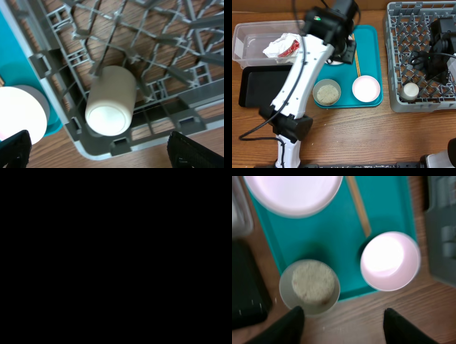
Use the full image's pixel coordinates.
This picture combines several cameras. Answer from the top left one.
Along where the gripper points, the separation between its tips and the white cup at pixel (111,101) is 3 in.
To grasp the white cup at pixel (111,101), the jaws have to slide right.
